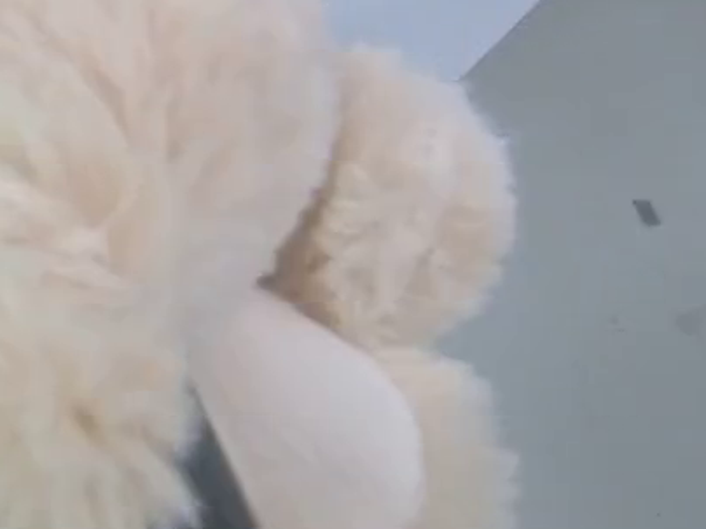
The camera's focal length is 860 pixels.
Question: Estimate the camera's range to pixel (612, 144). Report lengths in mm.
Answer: 727 mm

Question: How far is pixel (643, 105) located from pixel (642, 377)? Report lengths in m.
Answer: 0.236 m

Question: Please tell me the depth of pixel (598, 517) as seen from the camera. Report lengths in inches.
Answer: 22.7 in

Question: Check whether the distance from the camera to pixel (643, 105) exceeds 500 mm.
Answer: Yes

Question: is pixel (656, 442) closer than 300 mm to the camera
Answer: No

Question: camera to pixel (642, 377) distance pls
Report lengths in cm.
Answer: 63.9 cm

